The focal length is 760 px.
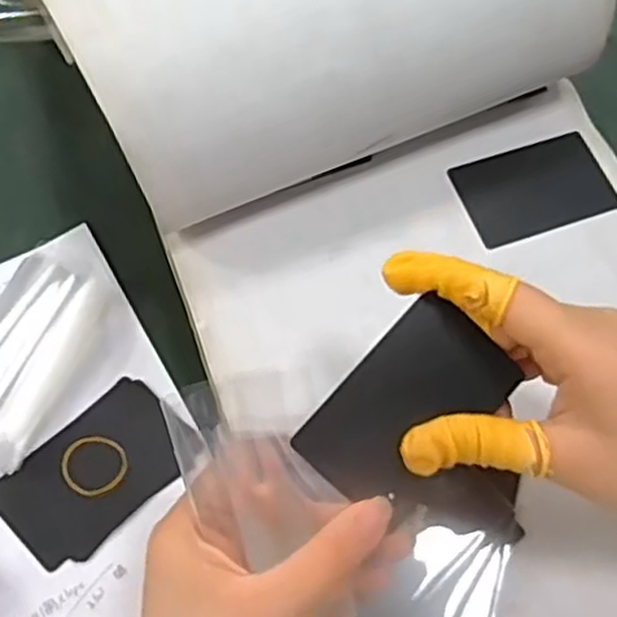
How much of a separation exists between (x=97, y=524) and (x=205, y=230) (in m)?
0.160

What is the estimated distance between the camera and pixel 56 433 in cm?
39.2

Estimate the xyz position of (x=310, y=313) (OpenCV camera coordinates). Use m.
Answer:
(0.001, 0.002, 0.384)

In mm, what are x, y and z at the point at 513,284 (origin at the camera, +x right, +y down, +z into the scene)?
(76, -9, 282)

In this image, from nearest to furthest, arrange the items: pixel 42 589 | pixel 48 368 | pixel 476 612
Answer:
pixel 476 612
pixel 42 589
pixel 48 368

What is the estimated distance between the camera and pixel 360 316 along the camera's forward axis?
0.380m

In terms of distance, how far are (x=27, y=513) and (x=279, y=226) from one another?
7.65 inches

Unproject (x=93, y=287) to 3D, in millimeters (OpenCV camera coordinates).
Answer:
(-121, -12, 429)

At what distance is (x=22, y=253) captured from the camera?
1.443 feet

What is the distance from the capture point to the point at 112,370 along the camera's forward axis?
0.410 metres

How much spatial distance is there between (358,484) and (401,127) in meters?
0.183

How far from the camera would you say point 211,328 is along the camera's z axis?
0.379 metres

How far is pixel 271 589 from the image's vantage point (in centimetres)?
26.5

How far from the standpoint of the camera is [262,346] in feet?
1.234

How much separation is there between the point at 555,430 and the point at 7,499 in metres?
0.269

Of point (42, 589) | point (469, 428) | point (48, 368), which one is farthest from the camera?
point (48, 368)

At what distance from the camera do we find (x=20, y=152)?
482 millimetres

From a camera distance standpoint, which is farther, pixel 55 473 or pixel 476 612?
pixel 55 473

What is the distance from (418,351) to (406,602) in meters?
0.113

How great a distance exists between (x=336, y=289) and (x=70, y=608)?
20.2 centimetres

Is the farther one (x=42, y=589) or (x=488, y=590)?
(x=42, y=589)

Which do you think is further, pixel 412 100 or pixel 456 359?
pixel 412 100

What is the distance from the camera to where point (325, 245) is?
0.398 m
